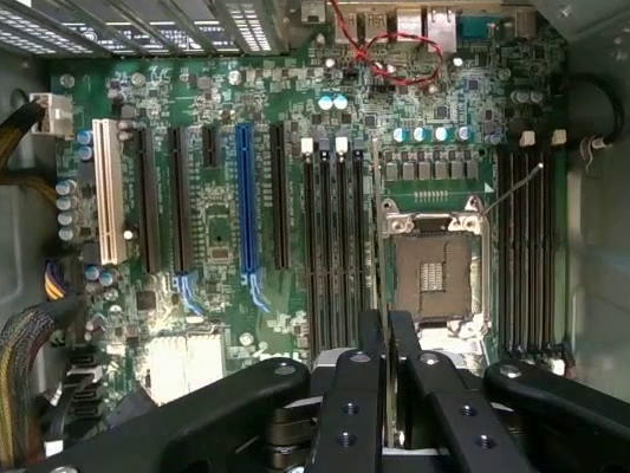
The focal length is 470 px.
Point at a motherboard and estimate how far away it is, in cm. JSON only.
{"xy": [249, 201], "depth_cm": 28.5}
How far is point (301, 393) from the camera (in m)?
0.100
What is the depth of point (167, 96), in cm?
28.6
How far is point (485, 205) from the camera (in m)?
0.303
